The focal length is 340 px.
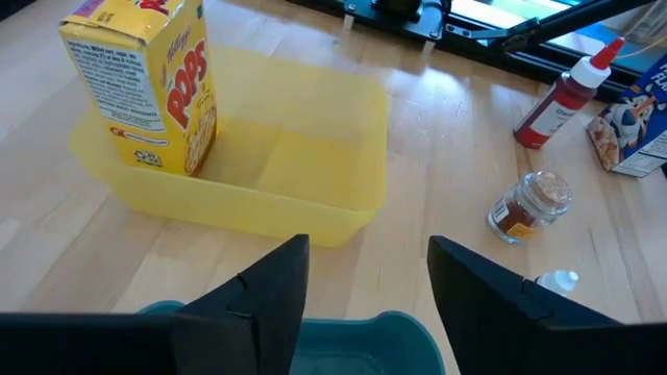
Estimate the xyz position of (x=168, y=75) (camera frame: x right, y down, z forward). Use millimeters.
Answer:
(-93, -64, 185)

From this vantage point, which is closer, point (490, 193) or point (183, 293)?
point (183, 293)

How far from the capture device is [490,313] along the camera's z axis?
7.0 cm

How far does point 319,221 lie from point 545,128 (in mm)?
271

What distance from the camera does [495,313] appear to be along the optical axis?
0.07 meters

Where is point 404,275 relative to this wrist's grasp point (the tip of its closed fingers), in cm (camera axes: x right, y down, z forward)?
(4.1, 4.4, 14.3)

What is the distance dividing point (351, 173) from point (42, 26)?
0.33 meters

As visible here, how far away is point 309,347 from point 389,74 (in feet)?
1.01

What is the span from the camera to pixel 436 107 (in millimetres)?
372

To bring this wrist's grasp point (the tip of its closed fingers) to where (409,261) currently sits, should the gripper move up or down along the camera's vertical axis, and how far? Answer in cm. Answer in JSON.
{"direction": "down", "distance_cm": 3.6}

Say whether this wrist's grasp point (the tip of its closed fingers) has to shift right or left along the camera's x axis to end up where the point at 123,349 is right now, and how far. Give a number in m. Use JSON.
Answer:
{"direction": "left", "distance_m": 0.033}

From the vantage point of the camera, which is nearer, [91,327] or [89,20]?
[91,327]

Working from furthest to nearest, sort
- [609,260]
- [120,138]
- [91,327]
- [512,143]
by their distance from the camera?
[512,143] → [609,260] → [120,138] → [91,327]

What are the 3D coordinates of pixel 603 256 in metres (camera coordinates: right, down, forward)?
(0.240, 0.059, 0.299)

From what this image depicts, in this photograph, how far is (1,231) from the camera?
0.707ft

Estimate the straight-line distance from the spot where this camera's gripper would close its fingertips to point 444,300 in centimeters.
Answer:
2.8

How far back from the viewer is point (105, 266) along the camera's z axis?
0.22 m

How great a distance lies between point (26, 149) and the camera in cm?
25.1

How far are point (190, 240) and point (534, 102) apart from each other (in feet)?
1.37

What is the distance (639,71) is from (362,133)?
0.42 meters

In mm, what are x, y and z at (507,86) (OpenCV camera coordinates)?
(216, -131, 424)

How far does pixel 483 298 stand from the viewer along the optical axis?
0.239 ft

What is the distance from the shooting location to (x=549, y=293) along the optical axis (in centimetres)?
6.8

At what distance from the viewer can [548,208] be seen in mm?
249

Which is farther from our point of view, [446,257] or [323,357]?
[323,357]

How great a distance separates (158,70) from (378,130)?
0.15 meters

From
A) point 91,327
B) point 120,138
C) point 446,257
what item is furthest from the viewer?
point 120,138
